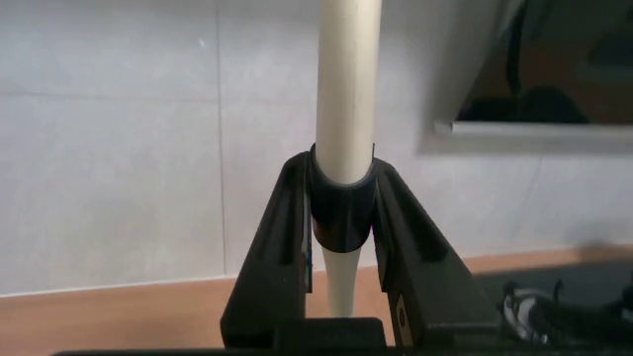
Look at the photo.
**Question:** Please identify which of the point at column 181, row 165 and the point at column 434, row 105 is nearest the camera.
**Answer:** The point at column 181, row 165

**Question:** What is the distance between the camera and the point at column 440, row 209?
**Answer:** Approximately 83.5 cm

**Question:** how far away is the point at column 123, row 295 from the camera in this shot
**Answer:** Approximately 61.6 cm

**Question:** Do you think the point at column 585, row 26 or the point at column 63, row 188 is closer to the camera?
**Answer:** The point at column 585, row 26

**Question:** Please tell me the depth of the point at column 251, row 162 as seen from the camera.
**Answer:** Approximately 64.9 cm

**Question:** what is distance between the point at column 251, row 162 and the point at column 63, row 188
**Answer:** Approximately 34.5 cm

